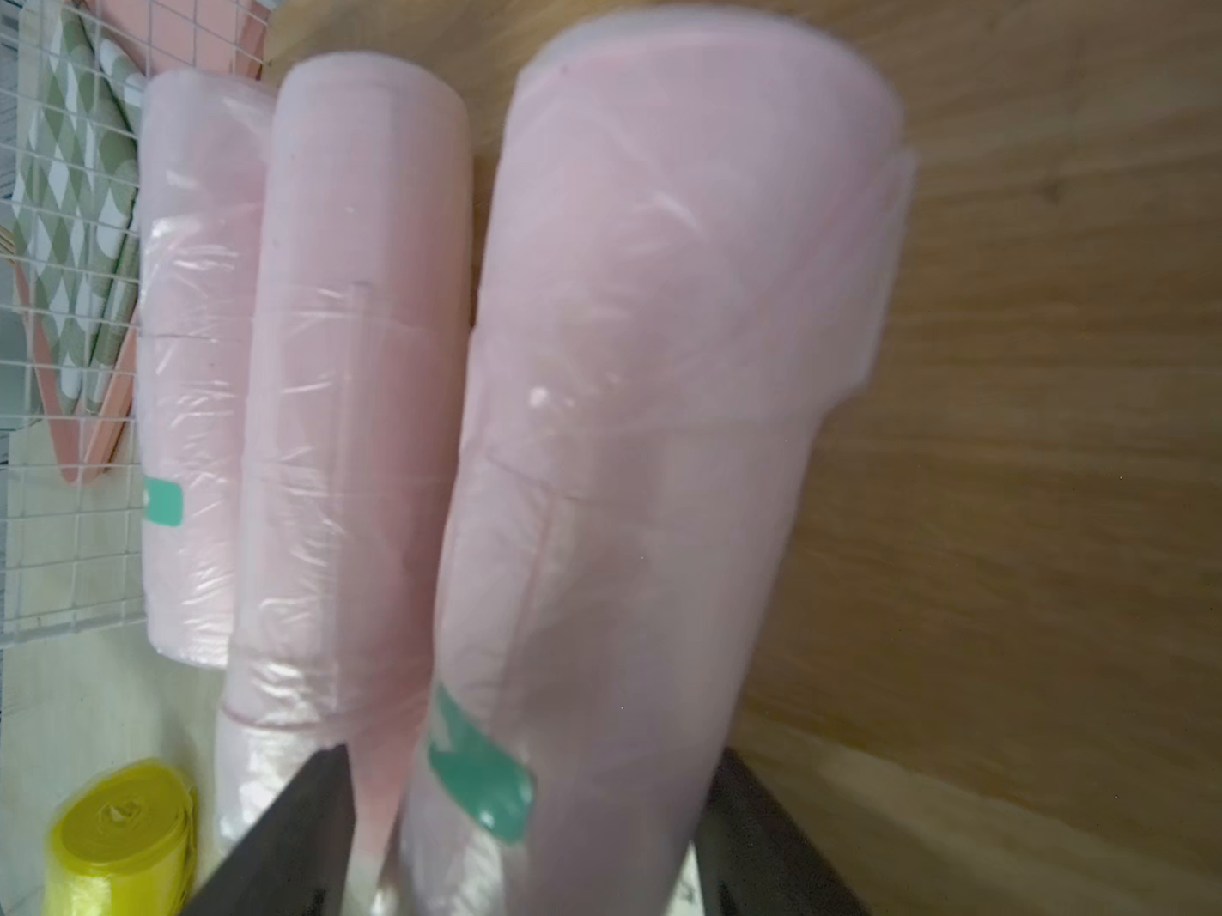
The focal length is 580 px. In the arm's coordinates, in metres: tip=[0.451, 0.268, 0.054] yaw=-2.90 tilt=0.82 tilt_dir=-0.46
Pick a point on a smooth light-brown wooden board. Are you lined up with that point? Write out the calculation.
Smooth light-brown wooden board: at (1066, 613)
Where the gripper would land if it went straight down: (529, 763)
Gap right in the image ≈ 0.067 m
Gap up in the image ≈ 0.030 m
Image right, in the arm's axes = (cos(yaw), sin(yaw)) = (cos(-2.90), sin(-2.90)) = (-0.971, -0.239)
Image up, in the arm's axes = (-sin(yaw), cos(yaw)) = (0.239, -0.971)
Move = gap right × image right + gap up × image up = 0.067 × (-0.971, -0.239) + 0.030 × (0.239, -0.971) = (-0.058, -0.045) m
New position = tip + move = (0.451, 0.268) + (-0.058, -0.045) = (0.393, 0.223) m
Length of the move = √((-0.058)² + (-0.045)²) = 0.073 m
Lined up (within 0.02 m)? 0.073 ≥ 0.02, so no
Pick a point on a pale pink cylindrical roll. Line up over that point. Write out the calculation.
Pale pink cylindrical roll: at (207, 119)
Where the gripper would land if it went straight down: (529, 763)
Gap right in the image ≈ -0.078 m
Gap up in the image ≈ 0.118 m
Image right, in the arm's axes = (cos(yaw), sin(yaw)) = (cos(-2.90), sin(-2.90)) = (-0.971, -0.239)
Image up, in the arm's axes = (-sin(yaw), cos(yaw)) = (0.239, -0.971)
Move = gap right × image right + gap up × image up = -0.078 × (-0.971, -0.239) + 0.118 × (0.239, -0.971) = (0.104, -0.096) m
New position = tip + move = (0.451, 0.268) + (0.104, -0.096) = (0.555, 0.172) m
Length of the move = √(0.104² + (-0.096)²) = 0.142 m
Lined up to begin with (within 0.02 m)? 0.142 ≥ 0.02, so no
